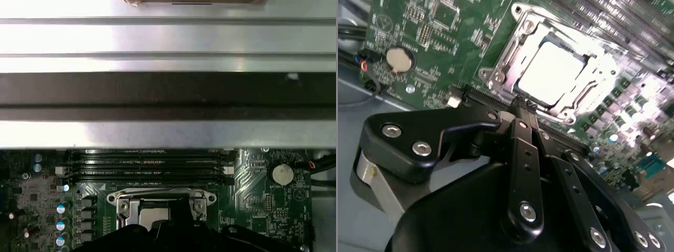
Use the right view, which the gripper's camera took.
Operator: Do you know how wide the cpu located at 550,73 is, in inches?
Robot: 1.7 inches.
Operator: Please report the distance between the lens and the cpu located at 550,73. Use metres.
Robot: 0.168 metres.
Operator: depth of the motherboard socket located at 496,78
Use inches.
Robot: 6.9 inches.
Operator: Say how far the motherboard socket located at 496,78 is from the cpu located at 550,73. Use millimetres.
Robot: 45 millimetres.
